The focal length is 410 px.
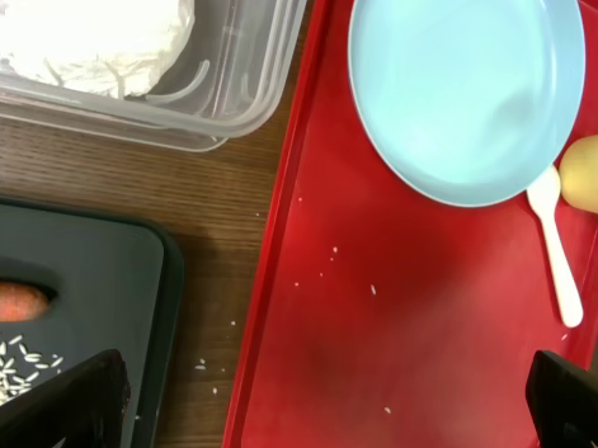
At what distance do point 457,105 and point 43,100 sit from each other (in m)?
0.239

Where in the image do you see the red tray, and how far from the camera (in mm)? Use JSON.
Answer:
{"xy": [433, 328], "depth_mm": 293}

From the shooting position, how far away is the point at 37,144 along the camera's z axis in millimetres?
212

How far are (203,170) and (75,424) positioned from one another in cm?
17.0

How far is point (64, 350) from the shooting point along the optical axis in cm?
22.6

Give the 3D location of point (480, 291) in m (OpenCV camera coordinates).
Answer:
(0.138, 0.051, 0.301)

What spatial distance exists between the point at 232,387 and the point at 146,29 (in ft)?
0.657

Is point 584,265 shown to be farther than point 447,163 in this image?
Yes

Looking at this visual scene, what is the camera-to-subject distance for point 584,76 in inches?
11.96

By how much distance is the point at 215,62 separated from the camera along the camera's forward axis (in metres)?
0.225

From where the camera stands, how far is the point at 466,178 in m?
0.281

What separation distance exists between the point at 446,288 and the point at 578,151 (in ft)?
0.456

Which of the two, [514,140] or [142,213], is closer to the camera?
[142,213]

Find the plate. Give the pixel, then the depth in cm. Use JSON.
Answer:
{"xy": [464, 90], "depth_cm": 27.4}

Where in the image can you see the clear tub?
(229, 104)

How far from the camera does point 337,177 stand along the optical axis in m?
0.257

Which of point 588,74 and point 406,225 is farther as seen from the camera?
point 588,74

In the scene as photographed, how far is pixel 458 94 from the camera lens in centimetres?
27.3

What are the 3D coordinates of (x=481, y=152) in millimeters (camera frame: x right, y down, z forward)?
(130, -50, 283)

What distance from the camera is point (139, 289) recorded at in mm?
233
